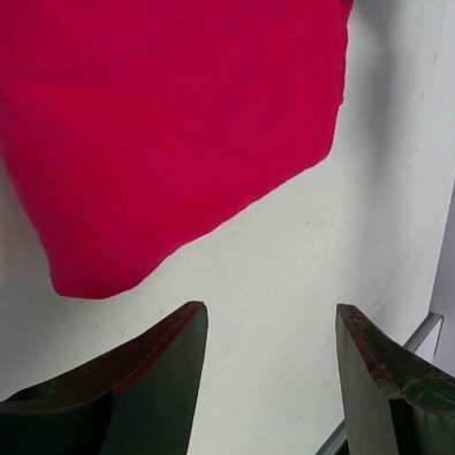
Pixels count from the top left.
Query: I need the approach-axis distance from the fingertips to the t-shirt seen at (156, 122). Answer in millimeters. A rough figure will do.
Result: 57 mm
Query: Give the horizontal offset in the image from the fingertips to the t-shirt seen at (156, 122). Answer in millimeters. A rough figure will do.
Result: 41 mm left
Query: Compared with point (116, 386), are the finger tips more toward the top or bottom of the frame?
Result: top
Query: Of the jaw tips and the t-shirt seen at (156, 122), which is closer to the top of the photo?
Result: the t-shirt seen at (156, 122)
